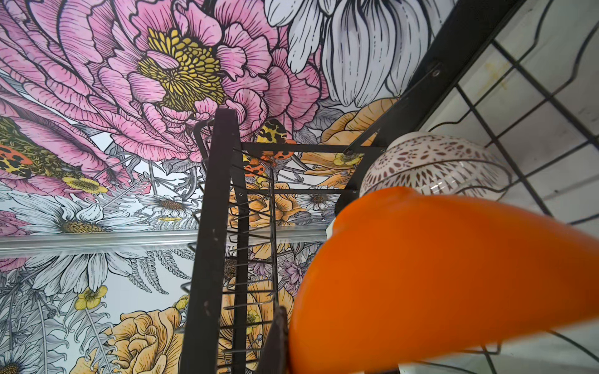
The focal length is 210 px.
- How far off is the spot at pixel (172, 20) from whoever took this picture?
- 198 mm
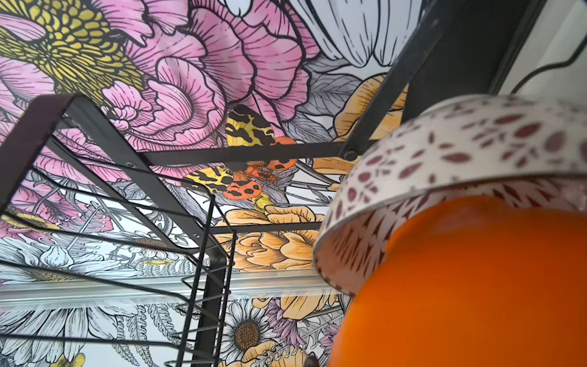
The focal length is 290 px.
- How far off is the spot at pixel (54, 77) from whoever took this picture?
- 251 mm
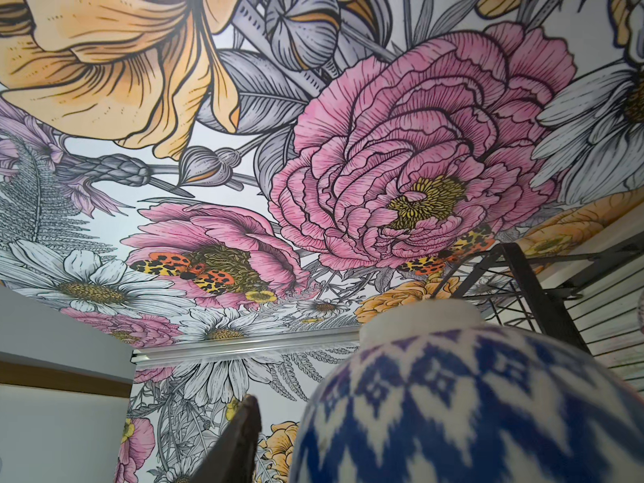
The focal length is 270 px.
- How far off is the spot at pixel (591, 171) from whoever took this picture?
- 323 mm
